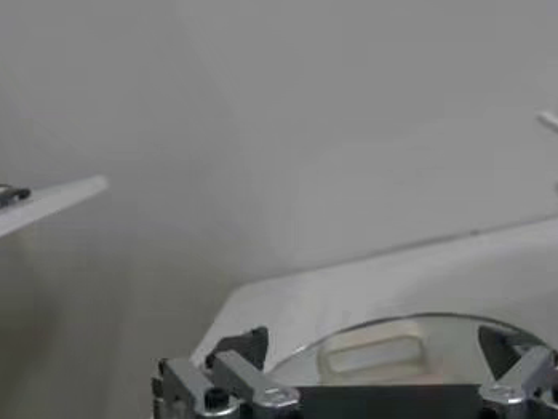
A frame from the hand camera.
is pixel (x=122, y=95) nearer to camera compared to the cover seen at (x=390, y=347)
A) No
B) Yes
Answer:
A) No
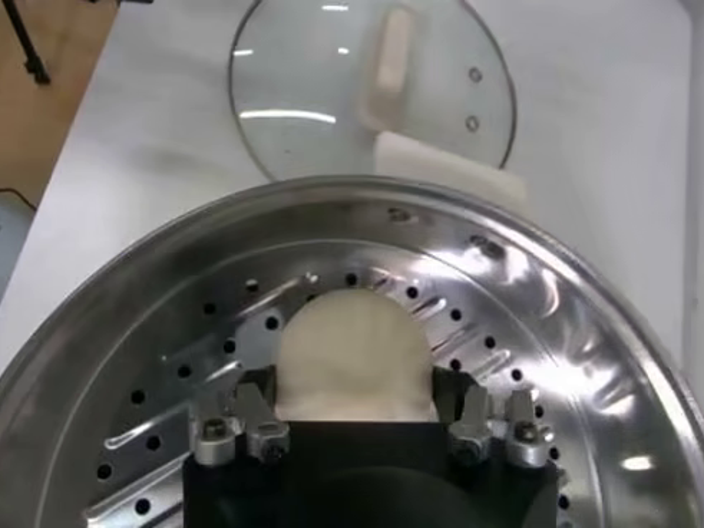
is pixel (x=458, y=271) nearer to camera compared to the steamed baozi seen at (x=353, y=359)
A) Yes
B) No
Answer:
B) No
